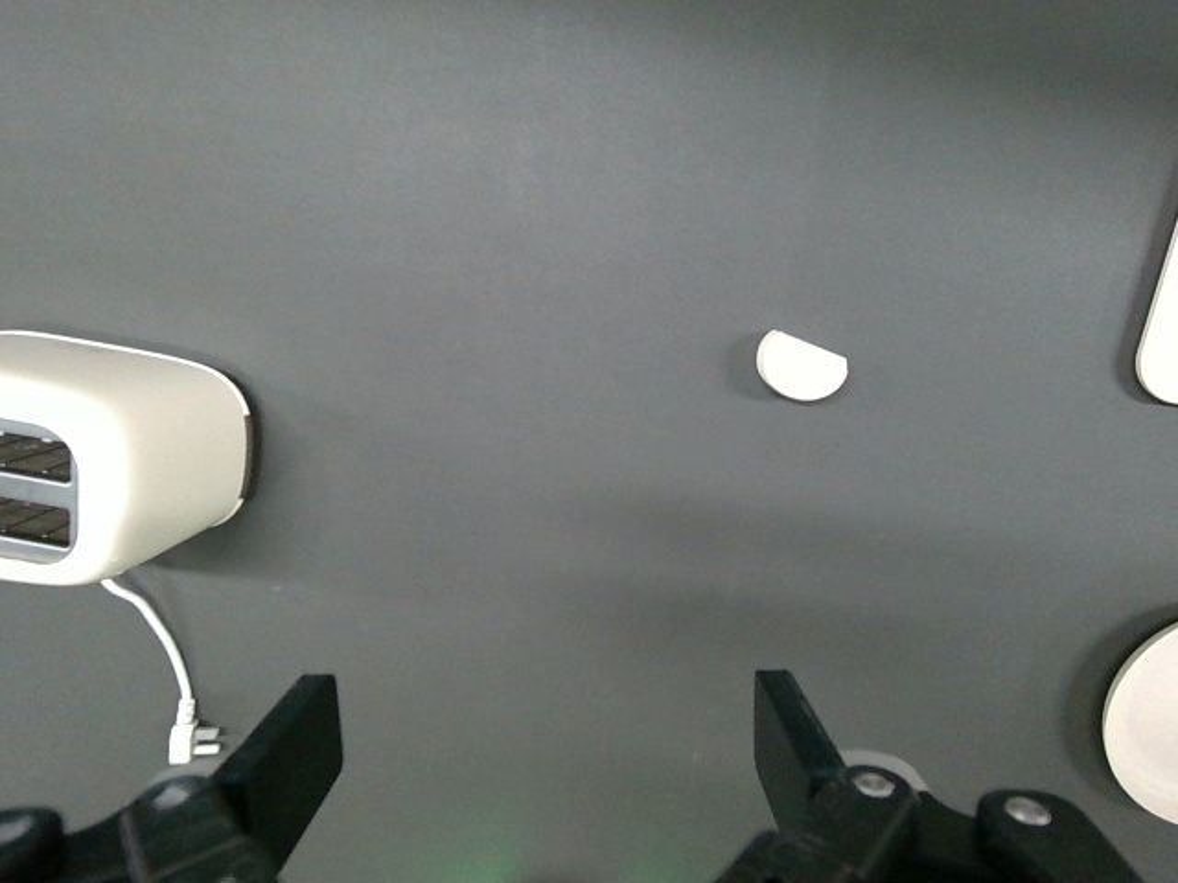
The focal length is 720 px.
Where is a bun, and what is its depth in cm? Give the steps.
Location: (803, 365)
Edges: (757, 354), (841, 387)
Size in the image = sqrt((841 - 757)^2 + (387 - 354)^2) = 90 px
Physical size: about 6.6 cm
Distance from the camera = focal length * physical size / size in the image = 720 * 6.6 / 90 = 52.8 cm
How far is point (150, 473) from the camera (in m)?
0.443
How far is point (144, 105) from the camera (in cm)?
52.7
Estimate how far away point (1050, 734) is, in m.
0.604
